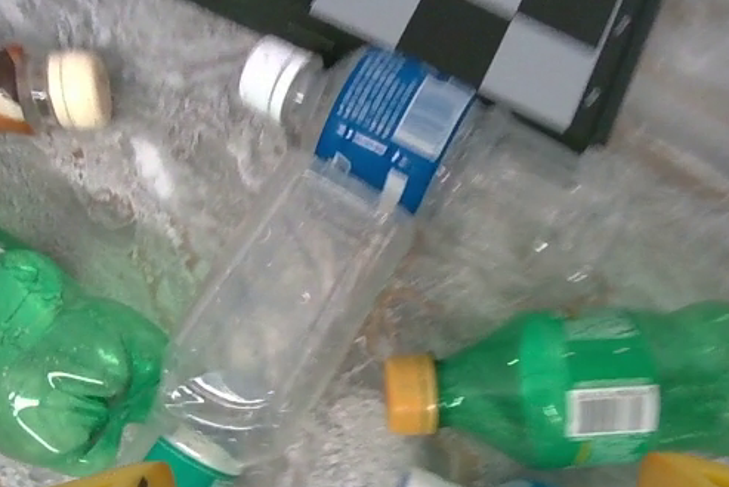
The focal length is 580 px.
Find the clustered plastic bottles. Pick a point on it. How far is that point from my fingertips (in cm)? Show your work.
Where the fingertips would meet: at (407, 486), depth: about 9.3 cm
Clustered plastic bottles: at (621, 393), depth: about 20.0 cm
Ahead = object depth - fingertip depth = 20.0 - 9.3 = 10.7 cm
Right of the fingertips: about 7.6 cm
Down from the fingertips: about 0.8 cm
Distance = sqrt(ahead^2 + right^2 + down^2) = sqrt(10.7^2 + 7.6^2 + 0.8^2) = 13.1 cm
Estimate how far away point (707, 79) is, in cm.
30.2
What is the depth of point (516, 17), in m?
0.25
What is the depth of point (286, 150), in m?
0.27
